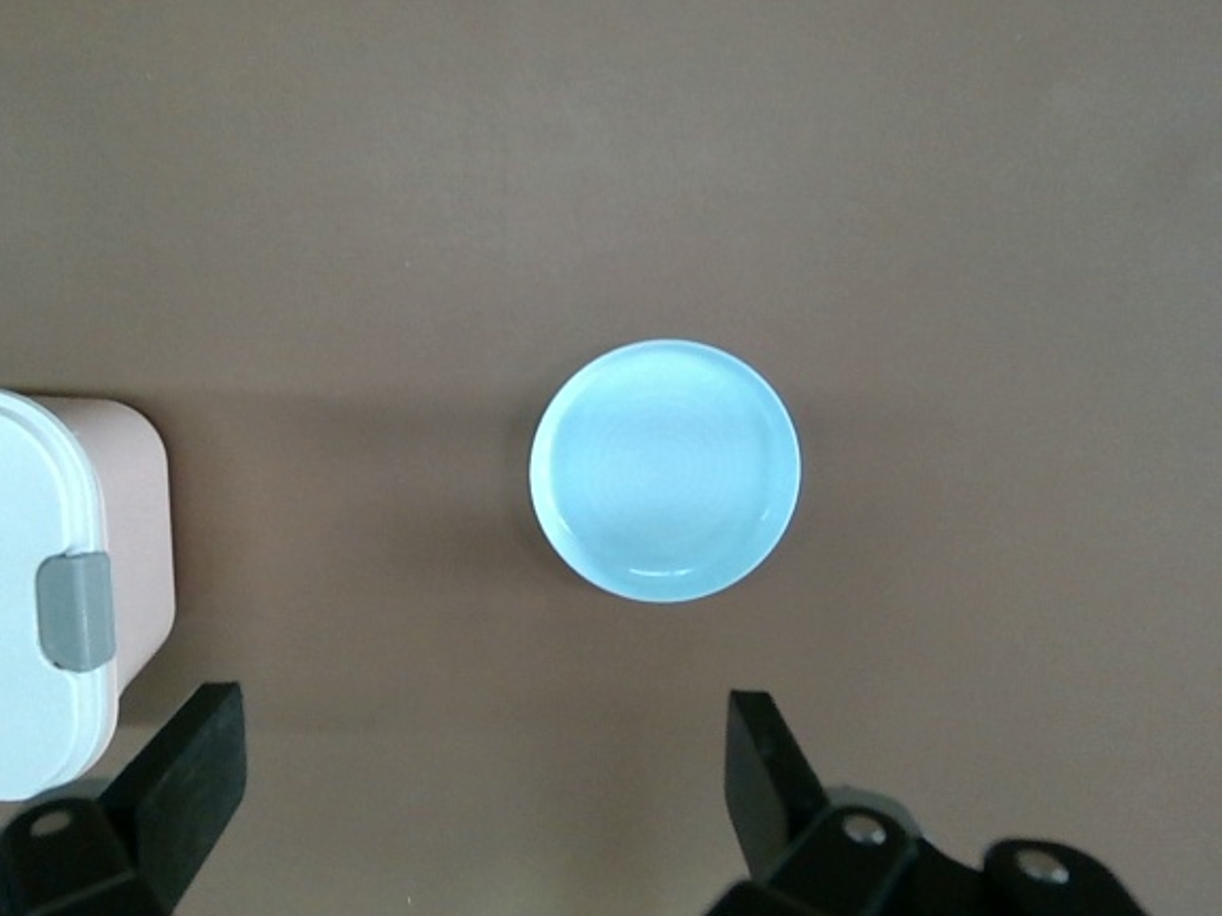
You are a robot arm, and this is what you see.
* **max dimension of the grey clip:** 6.6 cm
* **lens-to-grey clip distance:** 43.9 cm
